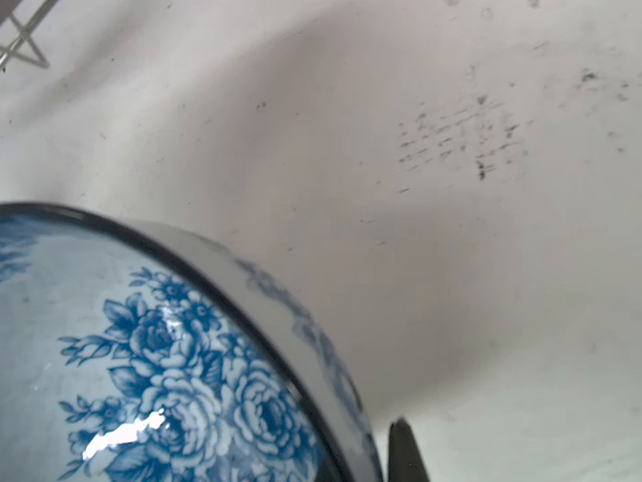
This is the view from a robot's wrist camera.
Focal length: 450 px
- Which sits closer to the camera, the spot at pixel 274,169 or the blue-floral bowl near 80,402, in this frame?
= blue-floral bowl near 80,402
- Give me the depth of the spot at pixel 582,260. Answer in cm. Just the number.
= 13.9
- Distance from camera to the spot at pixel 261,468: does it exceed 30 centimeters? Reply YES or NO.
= NO
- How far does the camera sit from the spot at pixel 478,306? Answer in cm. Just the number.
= 14.9
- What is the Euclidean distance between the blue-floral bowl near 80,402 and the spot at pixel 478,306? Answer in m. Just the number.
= 0.119
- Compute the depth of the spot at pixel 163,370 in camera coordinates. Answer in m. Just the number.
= 0.132
